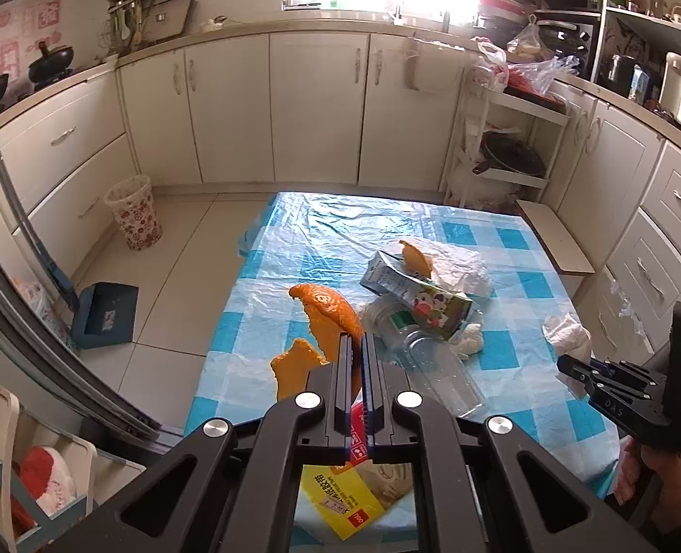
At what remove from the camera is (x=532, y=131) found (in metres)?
0.937

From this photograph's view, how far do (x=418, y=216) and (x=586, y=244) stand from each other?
71.0cm

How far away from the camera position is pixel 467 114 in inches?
36.24

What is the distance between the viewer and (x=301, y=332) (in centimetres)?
32.6

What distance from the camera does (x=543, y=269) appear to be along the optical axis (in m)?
0.412

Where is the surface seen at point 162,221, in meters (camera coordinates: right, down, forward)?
(-0.817, -0.245, 1.164)

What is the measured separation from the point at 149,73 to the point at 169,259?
0.821 metres

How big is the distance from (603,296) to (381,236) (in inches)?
30.04

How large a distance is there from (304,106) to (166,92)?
61.7 cm

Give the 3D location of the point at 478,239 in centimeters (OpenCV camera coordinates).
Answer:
(23.4, -6.2, 46.0)

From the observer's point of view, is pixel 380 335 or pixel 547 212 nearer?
pixel 380 335

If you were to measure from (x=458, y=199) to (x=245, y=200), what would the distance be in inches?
36.35

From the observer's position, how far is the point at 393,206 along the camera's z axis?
1.680ft

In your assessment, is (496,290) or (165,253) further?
(165,253)

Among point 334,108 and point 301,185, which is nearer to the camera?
point 334,108

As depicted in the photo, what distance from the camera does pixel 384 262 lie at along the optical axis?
0.313m

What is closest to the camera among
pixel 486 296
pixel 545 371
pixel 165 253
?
pixel 545 371

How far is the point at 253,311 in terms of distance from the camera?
0.340 metres

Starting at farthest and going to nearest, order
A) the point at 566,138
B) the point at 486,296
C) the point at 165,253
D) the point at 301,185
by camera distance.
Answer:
the point at 301,185
the point at 165,253
the point at 566,138
the point at 486,296

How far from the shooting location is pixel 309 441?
66mm

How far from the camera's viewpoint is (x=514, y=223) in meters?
0.500

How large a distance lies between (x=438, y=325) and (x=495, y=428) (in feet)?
0.675

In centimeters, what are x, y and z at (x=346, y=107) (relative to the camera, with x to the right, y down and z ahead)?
(1.9, -64.3, 99.4)
